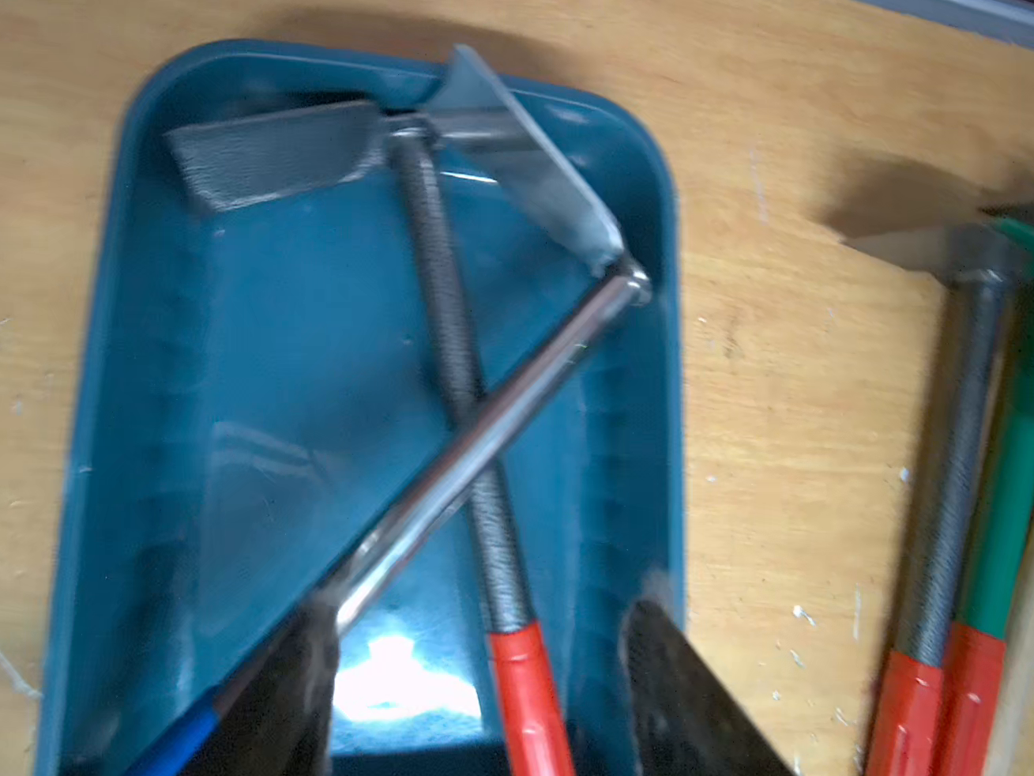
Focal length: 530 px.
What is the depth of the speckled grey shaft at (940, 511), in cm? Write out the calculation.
True size ≈ 22.2 cm
Edge pixels: (916, 660), (979, 278)
Size in pixels = sqrt((979 - 916)^2 + (660 - 278)^2) = 387 px
Depth = focal length * true size / size in pixels = 530 * 22.2 / 387 = 30.4 cm
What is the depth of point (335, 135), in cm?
24.8
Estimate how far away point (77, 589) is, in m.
0.20
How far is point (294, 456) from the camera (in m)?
0.28
